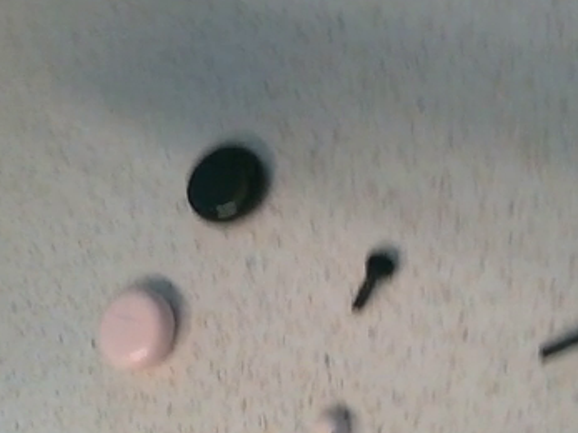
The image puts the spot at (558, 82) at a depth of 33 centimetres.
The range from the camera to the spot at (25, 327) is 42 centimetres.
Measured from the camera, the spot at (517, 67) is 34 centimetres away.
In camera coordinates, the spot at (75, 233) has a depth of 43 centimetres.
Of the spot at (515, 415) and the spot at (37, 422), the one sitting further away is the spot at (37, 422).
